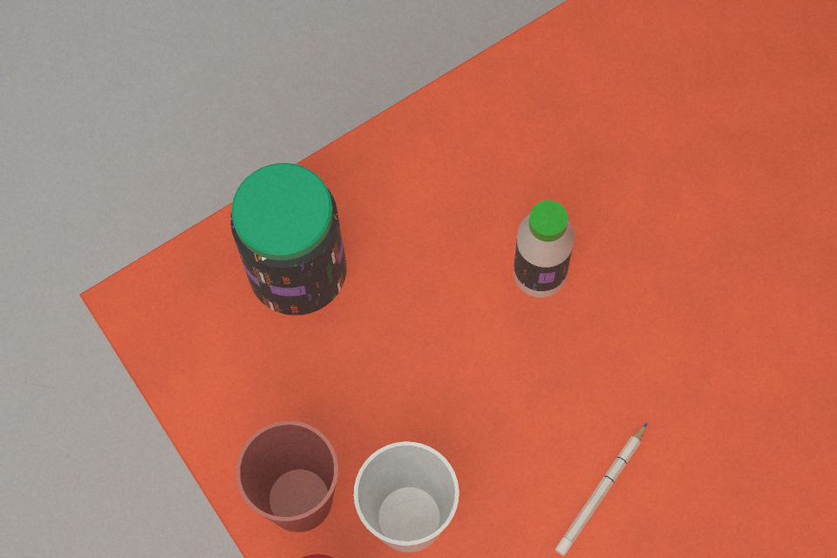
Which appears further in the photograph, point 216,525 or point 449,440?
point 216,525

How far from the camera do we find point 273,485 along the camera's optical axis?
121.4 cm

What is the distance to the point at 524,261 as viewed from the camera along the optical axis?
121.3 centimetres

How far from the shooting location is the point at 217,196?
1.980m

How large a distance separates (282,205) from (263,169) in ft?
0.113

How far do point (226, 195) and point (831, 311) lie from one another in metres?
0.948

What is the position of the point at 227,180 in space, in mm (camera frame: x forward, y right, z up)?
(1988, -254, 132)

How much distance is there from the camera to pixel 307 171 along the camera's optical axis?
116.7 cm

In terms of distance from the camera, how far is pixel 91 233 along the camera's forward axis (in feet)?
6.445

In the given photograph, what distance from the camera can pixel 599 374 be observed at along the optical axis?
1.247m

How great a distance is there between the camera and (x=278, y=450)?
3.849 ft

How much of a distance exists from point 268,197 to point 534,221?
208mm

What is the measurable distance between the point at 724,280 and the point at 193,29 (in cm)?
104.1

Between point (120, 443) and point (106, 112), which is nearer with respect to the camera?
point (120, 443)

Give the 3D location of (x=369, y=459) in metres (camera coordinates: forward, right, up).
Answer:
(1.129, -0.037, -0.137)

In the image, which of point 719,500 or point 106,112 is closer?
point 719,500

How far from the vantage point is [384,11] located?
81.72 inches
